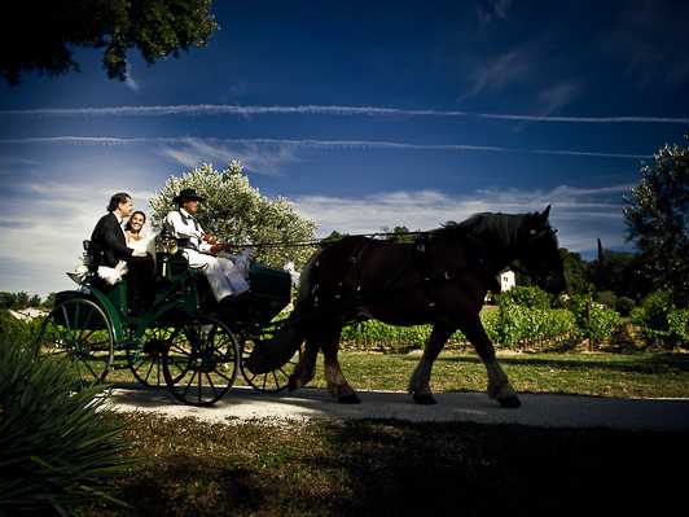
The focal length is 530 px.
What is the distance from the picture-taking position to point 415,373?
7.26 metres

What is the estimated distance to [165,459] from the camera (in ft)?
14.6

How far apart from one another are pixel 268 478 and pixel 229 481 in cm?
28

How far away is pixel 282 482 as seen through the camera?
12.7 feet

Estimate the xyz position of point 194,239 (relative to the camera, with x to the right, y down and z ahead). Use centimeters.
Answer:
(-203, -26, 722)

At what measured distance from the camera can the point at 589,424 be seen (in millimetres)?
5647

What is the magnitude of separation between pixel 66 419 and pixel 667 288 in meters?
19.4

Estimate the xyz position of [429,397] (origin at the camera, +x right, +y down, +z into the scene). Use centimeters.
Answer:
(115, 188, 713)

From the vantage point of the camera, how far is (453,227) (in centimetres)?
704

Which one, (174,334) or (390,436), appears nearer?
(390,436)

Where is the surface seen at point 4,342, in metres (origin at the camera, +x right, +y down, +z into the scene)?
(-2.37, 0.59, 3.75)

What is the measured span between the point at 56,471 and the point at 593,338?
79.7ft

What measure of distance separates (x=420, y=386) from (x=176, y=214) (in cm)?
410

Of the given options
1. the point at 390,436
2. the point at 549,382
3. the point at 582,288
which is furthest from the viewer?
the point at 582,288

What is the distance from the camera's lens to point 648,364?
15640 millimetres

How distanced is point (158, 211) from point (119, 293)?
33.3 metres

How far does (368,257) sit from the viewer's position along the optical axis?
287 inches

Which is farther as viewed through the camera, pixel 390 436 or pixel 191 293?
pixel 191 293

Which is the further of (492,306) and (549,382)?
(492,306)

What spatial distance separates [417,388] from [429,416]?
109 cm

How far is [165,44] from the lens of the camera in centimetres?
1477

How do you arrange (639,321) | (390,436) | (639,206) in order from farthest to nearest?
(639,321), (639,206), (390,436)

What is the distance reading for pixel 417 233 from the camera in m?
6.98
